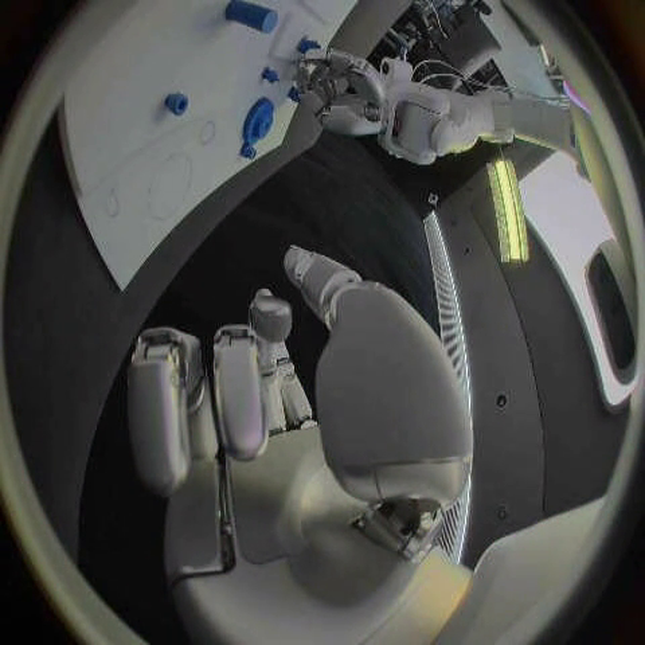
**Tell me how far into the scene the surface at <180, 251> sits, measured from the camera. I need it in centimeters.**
Approximately 24.1 cm.

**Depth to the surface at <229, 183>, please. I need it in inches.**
Estimated at 10.7 in.

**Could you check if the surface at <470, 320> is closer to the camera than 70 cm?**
no

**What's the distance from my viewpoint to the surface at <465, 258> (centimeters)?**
Depth: 165.5 cm.

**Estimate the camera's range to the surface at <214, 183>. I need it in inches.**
The surface at <214, 183> sits about 8.5 in away.

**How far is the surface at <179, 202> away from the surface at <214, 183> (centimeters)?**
Roughly 7.2 cm.

